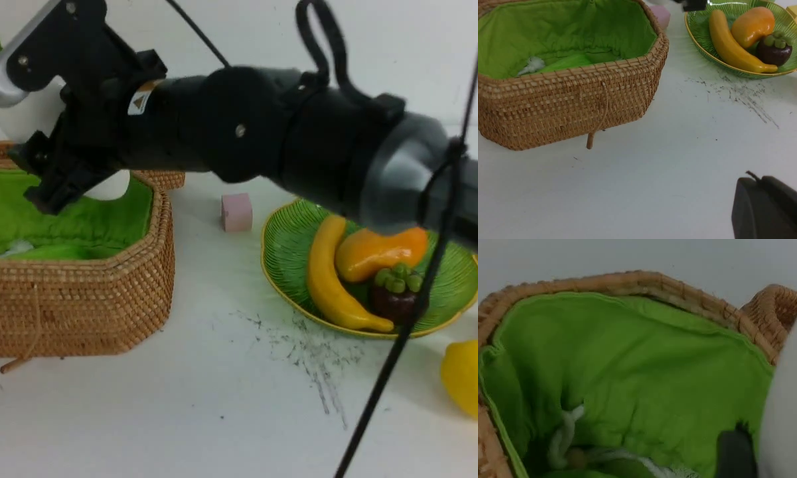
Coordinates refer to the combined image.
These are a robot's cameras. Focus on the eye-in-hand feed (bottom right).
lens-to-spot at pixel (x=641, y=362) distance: 32.5 centimeters
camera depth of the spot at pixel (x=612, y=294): 31.1 centimeters
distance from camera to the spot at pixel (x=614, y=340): 31.6 centimeters
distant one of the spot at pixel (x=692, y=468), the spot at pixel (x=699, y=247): the spot at pixel (x=699, y=247)
